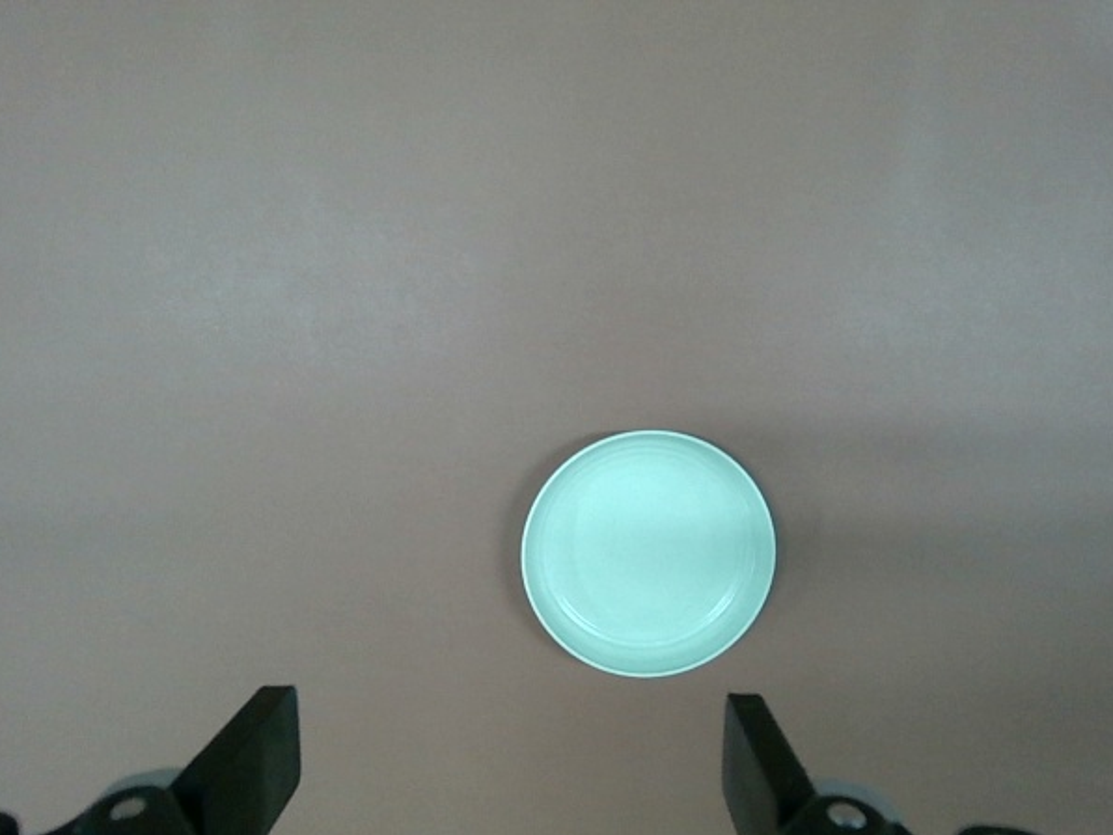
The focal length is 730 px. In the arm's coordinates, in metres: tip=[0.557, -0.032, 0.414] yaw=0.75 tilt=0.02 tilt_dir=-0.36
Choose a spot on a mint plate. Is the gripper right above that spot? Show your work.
Mint plate: pixel (647, 552)
Going straight down, the gripper lands at: (542, 476)
Error right in the image ≈ 0.084 m
Error up in the image ≈ -0.064 m
Image right, in the arm's axes = (cos(yaw), sin(yaw)) = (cos(0.75), sin(0.75)) = (0.732, 0.682)
Image up, in the arm's axes = (-sin(yaw), cos(yaw)) = (-0.682, 0.732)
Move = error right · image right + error up · image up = 0.084 · (0.732, 0.682) + (-0.064) · (-0.682, 0.732) = (0.105, 0.010) m
Target = tip + move = (0.557, -0.032) + (0.105, 0.010) = (0.662, -0.022) m
Length of the move = √(0.105² + 0.010²) = 0.105 m
Lined up (within 0.02 m)? 0.105 ≥ 0.02, so no
